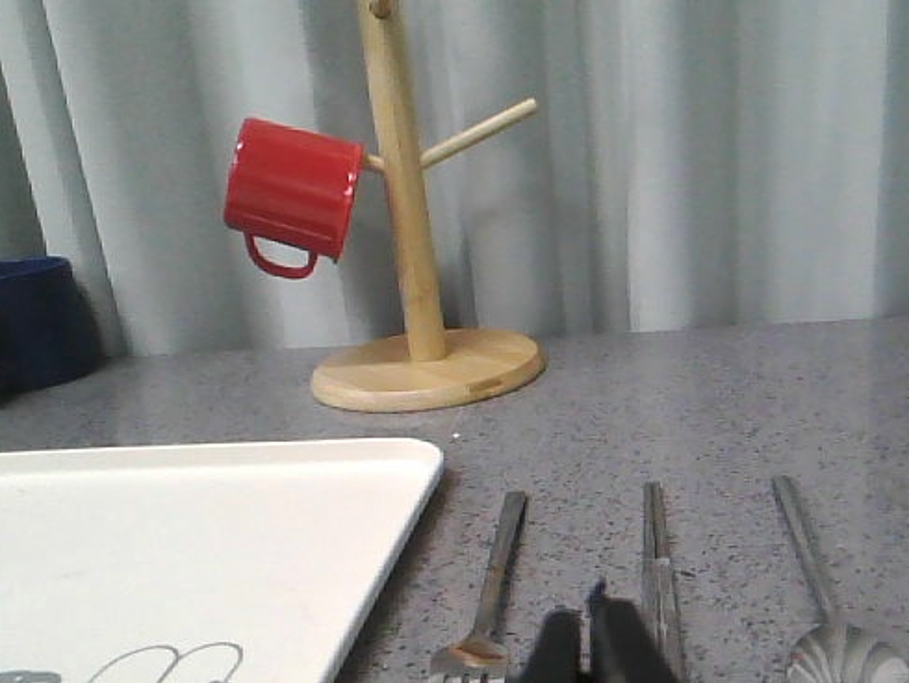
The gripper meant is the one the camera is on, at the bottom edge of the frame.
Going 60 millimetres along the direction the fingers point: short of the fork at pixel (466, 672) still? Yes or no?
yes

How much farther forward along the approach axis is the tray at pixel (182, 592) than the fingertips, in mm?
That'd be 207 millimetres.

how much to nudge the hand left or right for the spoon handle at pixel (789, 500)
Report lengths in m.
Probably 0.087 metres to the right.

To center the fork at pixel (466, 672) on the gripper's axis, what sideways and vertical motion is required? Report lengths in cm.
It's 3.5 centimetres to the left and 8.8 centimetres down in the gripper's frame.

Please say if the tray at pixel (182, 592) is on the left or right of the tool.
I'd say left.

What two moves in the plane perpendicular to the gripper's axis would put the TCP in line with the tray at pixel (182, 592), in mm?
The sideways and vertical offset from the gripper's axis to the tray at pixel (182, 592) is 154 millimetres to the left and 113 millimetres down.

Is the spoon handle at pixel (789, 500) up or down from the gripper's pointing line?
Move down.

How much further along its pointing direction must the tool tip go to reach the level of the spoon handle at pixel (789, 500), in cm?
25.8 centimetres or so.

